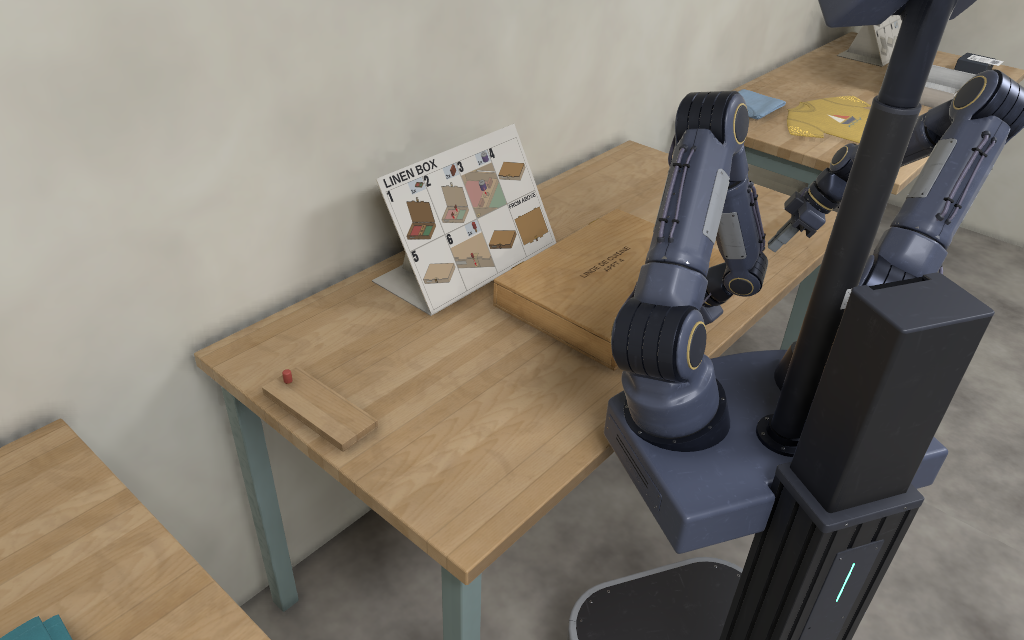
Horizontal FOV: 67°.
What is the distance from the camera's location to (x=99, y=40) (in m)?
1.17

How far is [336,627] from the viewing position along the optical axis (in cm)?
193.1

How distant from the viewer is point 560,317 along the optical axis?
154.5 cm

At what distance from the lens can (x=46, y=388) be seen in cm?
133.1

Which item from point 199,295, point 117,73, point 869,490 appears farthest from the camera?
point 199,295

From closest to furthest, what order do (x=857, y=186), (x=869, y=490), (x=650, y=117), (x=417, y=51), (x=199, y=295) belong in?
(x=857, y=186), (x=869, y=490), (x=199, y=295), (x=417, y=51), (x=650, y=117)

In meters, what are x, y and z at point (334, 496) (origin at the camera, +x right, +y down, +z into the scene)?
(-0.475, 0.473, 2.078)

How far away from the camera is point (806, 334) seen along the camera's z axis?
107.6cm

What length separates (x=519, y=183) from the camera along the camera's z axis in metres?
1.82

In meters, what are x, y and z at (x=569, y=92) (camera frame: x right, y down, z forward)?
(0.158, -0.624, 2.129)

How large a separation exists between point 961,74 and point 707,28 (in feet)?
3.61

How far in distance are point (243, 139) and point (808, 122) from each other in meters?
1.92

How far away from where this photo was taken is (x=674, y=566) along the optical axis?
181.5 cm

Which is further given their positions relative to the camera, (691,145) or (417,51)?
(417,51)

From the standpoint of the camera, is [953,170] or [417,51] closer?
[953,170]

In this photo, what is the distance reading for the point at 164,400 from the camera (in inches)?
60.17

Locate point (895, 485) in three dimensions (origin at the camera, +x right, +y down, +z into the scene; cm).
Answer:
(51.6, 22.3, 104.3)

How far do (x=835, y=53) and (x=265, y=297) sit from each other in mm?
2724

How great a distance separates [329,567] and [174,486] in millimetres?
578

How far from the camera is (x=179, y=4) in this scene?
1233 millimetres

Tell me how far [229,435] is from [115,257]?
52.0 cm

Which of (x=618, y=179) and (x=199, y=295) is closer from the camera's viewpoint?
(x=199, y=295)

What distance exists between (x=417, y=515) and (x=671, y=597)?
0.81 m
